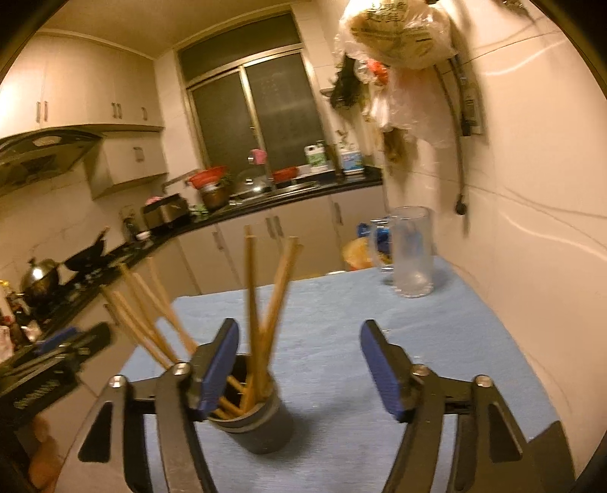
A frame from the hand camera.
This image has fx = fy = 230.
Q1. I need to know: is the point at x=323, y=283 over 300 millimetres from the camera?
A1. Yes

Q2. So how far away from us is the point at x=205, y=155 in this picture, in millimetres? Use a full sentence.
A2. The point at x=205, y=155 appears at a camera distance of 1819 millimetres.

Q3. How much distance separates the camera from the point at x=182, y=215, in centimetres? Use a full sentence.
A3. The z-distance from the camera to the point at x=182, y=215 is 153.7 centimetres.

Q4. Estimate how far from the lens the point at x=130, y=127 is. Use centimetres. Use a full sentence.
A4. The distance from the camera to the point at x=130, y=127 is 120.6 centimetres.

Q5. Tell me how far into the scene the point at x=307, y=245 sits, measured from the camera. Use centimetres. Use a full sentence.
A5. The camera sees the point at x=307, y=245 at a depth of 146.1 centimetres.

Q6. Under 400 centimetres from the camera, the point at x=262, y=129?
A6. Yes

